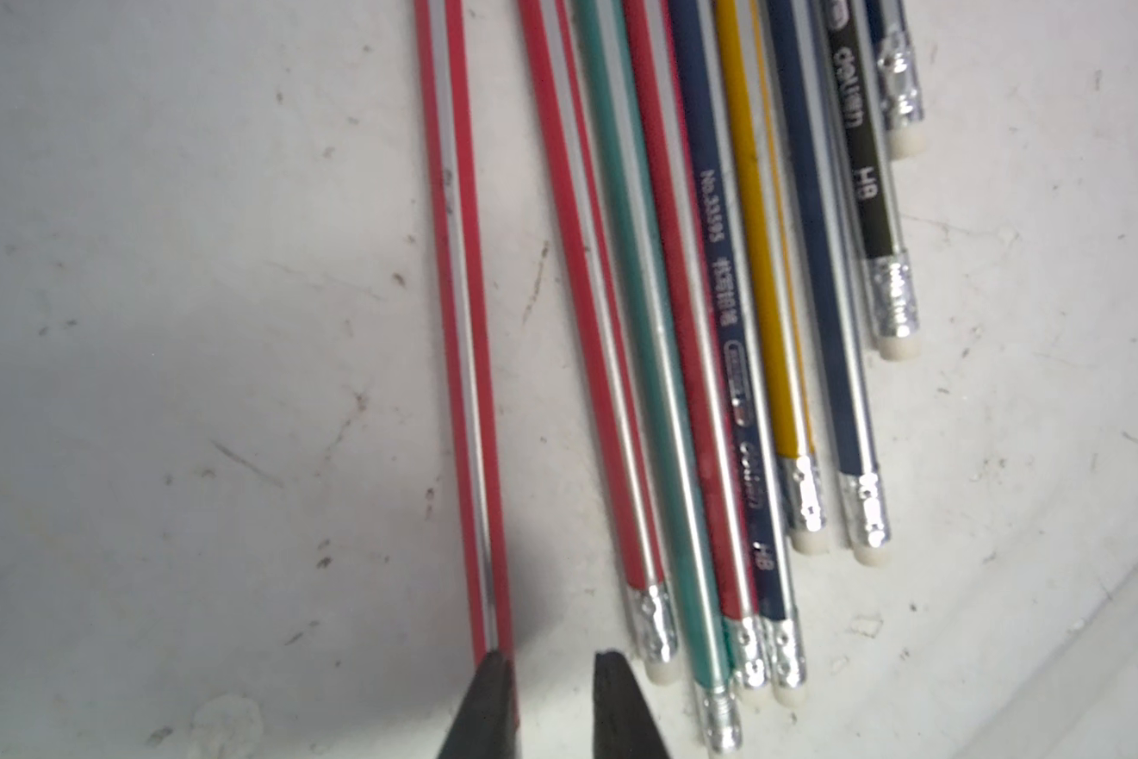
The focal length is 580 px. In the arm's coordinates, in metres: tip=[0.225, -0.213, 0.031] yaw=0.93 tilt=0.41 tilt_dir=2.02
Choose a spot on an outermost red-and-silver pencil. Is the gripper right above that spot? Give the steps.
Outermost red-and-silver pencil: at (463, 276)
Spot straight below the gripper: (546, 627)
Offset right in the image: about -0.015 m
Offset up in the image: about 0.062 m
Image right, in the arm's axes = (cos(yaw), sin(yaw)) = (cos(0.93), sin(0.93)) = (0.598, 0.802)
Image up, in the arm's axes = (-sin(yaw), cos(yaw)) = (-0.802, 0.598)
Move = offset right * image right + offset up * image up = -0.015 * (0.598, 0.802) + 0.062 * (-0.802, 0.598) = (-0.059, 0.025) m
New position = tip + move = (0.225, -0.213) + (-0.059, 0.025) = (0.166, -0.188) m
Length of the move = sqrt((-0.059)^2 + 0.025^2) = 0.064 m
Lined up (within 0.02 m)? 0.064 >= 0.02, so no
